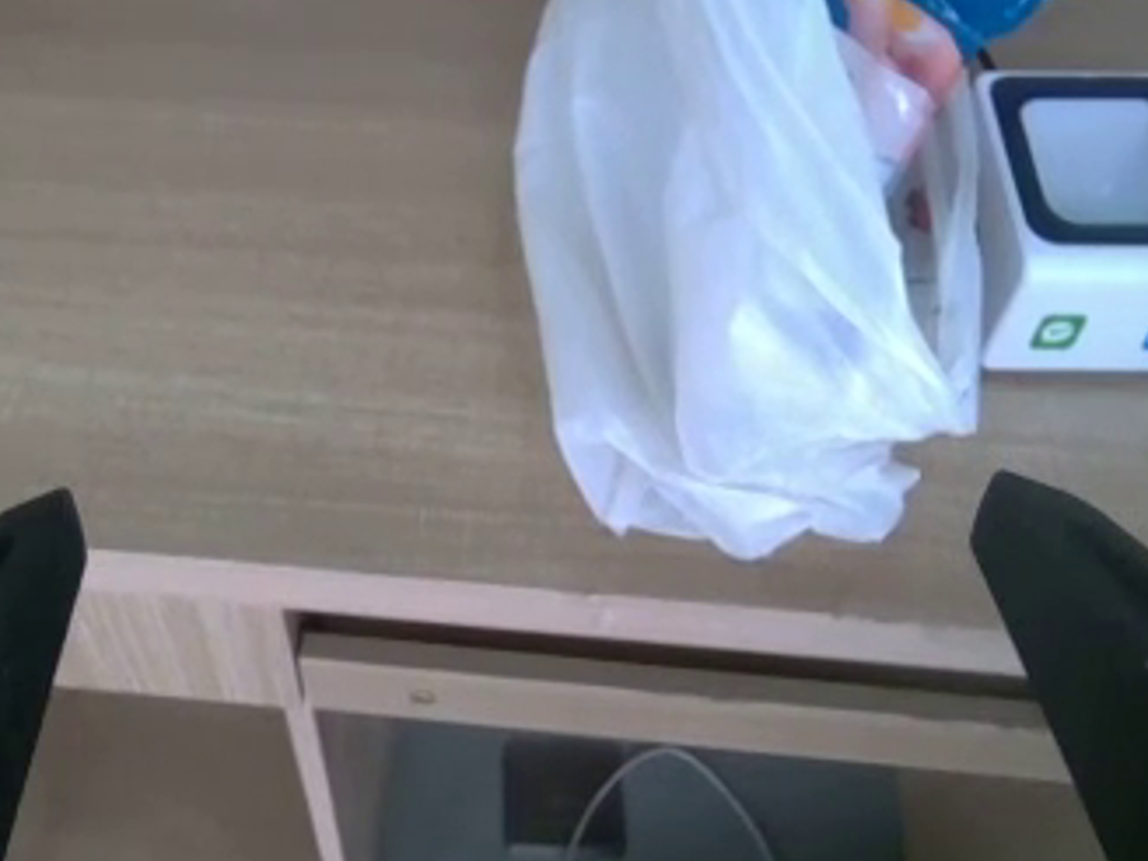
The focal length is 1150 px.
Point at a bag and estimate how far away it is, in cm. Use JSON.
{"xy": [754, 334], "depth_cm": 33.2}
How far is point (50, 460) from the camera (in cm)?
42.0
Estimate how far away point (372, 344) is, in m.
0.45
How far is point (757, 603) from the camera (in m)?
0.39
